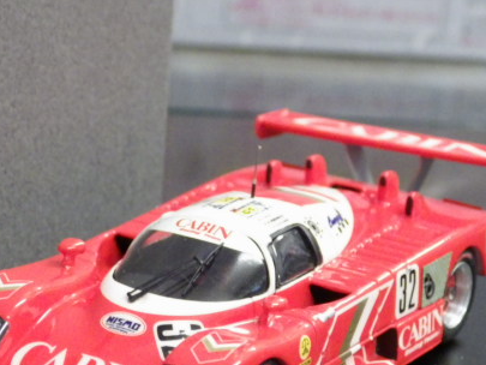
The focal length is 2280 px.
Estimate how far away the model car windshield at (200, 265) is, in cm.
32.7
